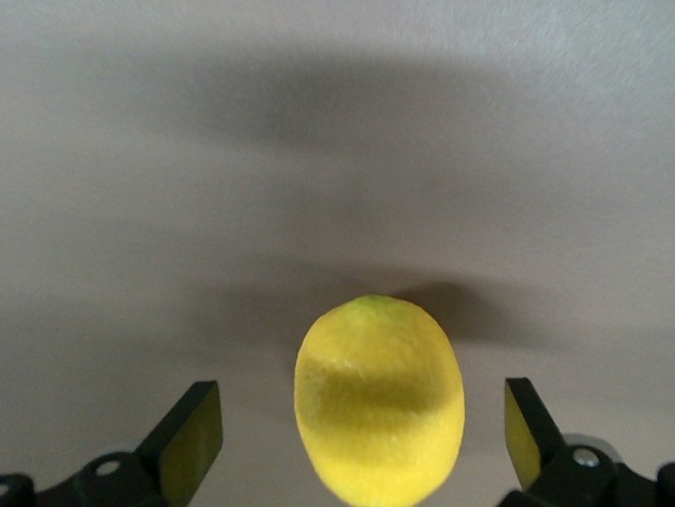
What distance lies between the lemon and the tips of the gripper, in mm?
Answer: 17
